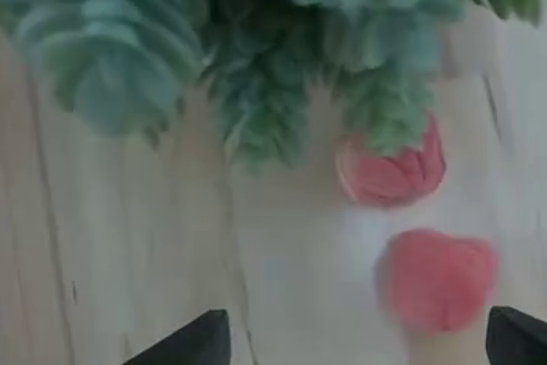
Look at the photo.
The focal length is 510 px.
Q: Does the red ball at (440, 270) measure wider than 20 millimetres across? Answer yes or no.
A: Yes
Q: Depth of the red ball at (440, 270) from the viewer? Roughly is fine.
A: Around 145 millimetres
